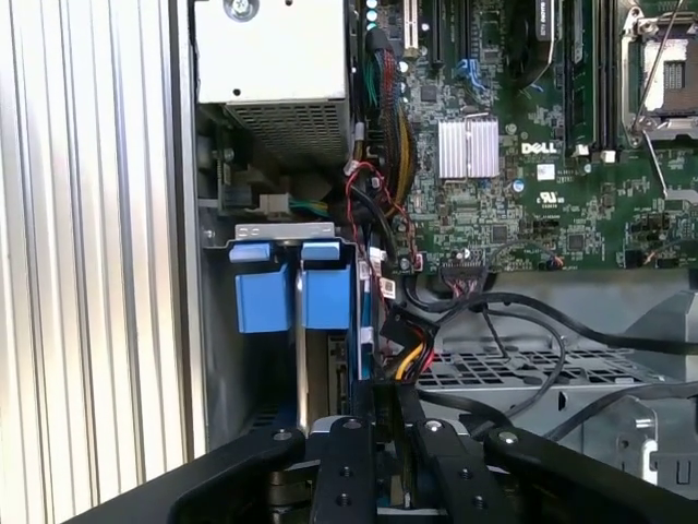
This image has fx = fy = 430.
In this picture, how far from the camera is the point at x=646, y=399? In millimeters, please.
Looks like 212 mm.
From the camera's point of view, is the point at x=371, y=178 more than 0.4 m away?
No
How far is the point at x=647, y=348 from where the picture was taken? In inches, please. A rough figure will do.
Around 10 in.
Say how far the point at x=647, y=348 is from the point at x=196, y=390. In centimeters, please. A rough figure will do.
My estimate is 26 cm.
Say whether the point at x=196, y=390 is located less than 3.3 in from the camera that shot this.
No
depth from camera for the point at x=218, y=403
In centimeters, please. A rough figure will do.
That's 22 cm.
